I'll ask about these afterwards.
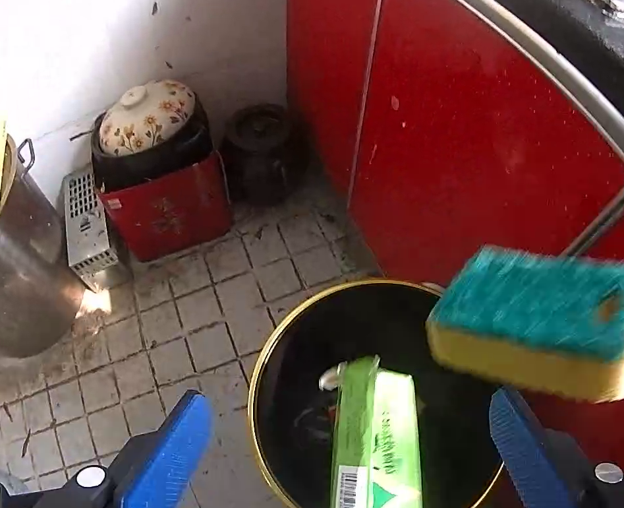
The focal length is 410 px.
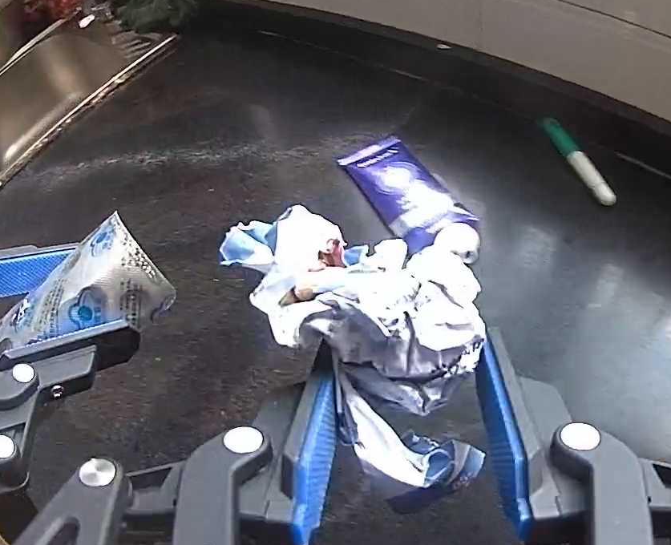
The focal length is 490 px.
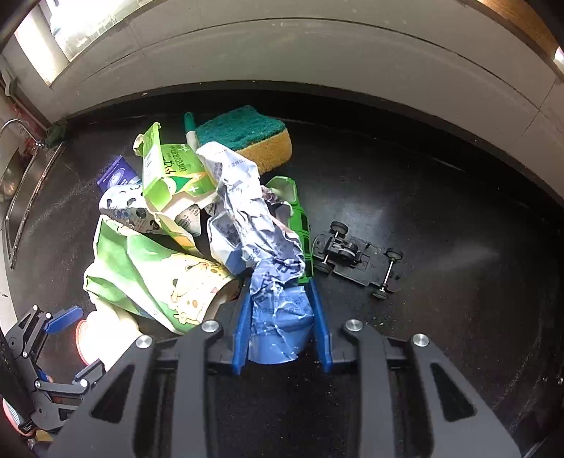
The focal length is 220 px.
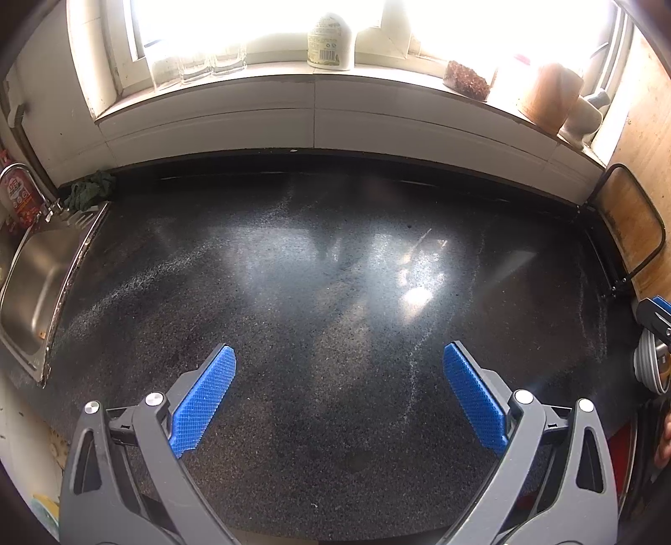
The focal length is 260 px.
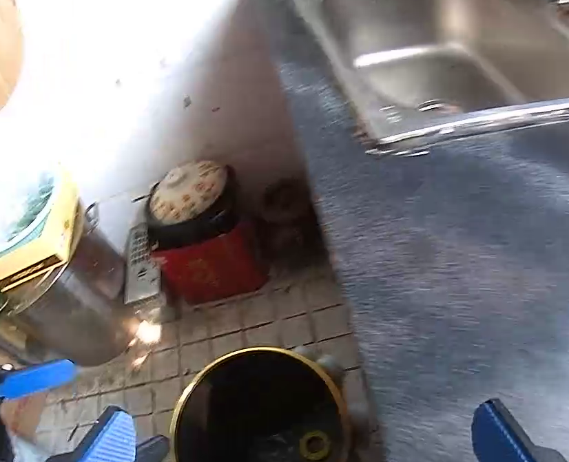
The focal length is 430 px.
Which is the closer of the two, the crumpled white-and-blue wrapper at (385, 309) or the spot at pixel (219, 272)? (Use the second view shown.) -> The closer one is the crumpled white-and-blue wrapper at (385, 309).
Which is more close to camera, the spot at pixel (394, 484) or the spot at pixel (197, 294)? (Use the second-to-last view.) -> The spot at pixel (394, 484) is in front.
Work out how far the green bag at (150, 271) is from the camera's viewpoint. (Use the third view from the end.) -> 12.2 centimeters or so.
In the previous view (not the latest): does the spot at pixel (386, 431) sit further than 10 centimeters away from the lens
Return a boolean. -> True
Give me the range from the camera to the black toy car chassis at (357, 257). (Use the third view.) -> The black toy car chassis at (357, 257) sits about 15.0 centimeters away.
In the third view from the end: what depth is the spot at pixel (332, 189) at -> Roughly 18.3 centimeters from the viewpoint.
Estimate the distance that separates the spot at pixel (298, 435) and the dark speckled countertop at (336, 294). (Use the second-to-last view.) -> Roughly 16.5 centimeters.
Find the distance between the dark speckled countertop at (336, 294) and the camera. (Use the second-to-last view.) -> Estimated at 30.1 centimeters.
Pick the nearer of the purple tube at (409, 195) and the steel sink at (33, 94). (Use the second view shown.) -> Going with the purple tube.
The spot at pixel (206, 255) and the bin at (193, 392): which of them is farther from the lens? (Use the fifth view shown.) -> My answer is the spot at pixel (206, 255).
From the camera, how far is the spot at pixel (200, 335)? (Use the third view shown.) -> I'd say 7.0 centimeters.
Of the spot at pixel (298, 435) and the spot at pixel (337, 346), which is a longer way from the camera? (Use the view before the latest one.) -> That's the spot at pixel (337, 346).
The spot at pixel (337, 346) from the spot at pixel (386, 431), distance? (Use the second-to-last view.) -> The distance is about 10.8 centimeters.
